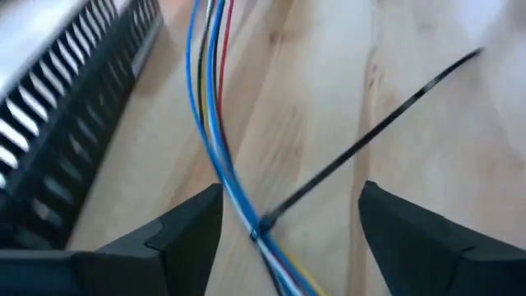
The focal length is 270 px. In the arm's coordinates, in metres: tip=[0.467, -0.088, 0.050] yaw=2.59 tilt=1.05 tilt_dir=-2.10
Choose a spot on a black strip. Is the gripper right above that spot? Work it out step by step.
Black strip: at (269, 218)
Spot straight below the gripper: (286, 245)
Gap right in the image ≈ -0.010 m
Gap up in the image ≈ 0.018 m
Image right, in the arm's axes = (cos(yaw), sin(yaw)) = (cos(2.59), sin(2.59)) = (-0.852, 0.524)
Image up, in the arm's axes = (-sin(yaw), cos(yaw)) = (-0.524, -0.852)
Move = gap right * image right + gap up * image up = -0.010 * (-0.852, 0.524) + 0.018 * (-0.524, -0.852) = (-0.001, -0.021) m
New position = tip + move = (0.467, -0.088) + (-0.001, -0.021) = (0.466, -0.109) m
Length of the move = sqrt((-0.001)^2 + (-0.021)^2) = 0.021 m
Lined up (within 0.02 m)? 0.021 >= 0.02, so no
